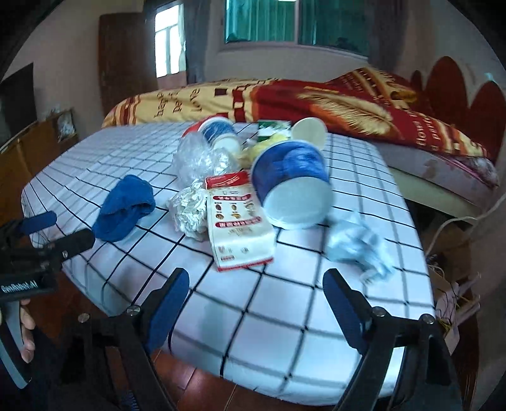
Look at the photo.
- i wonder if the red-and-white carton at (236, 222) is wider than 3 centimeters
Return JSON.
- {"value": true}
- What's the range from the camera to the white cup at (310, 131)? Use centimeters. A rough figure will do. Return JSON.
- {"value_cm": 31}
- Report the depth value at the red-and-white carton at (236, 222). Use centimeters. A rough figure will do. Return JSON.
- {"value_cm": 16}
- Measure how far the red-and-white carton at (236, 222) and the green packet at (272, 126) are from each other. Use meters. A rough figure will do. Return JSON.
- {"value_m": 0.20}
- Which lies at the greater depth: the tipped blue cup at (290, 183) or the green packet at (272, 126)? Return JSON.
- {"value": "green packet"}
